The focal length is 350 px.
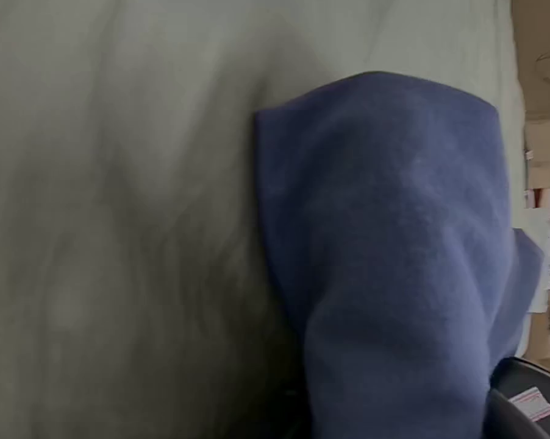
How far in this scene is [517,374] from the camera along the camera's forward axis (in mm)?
136

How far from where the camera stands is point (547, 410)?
12.6cm

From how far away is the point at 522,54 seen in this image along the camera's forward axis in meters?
0.665

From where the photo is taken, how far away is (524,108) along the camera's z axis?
628mm

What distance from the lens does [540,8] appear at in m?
0.645

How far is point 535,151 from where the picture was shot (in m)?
0.749

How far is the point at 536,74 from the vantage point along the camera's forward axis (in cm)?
63.2

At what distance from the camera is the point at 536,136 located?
26.66 inches
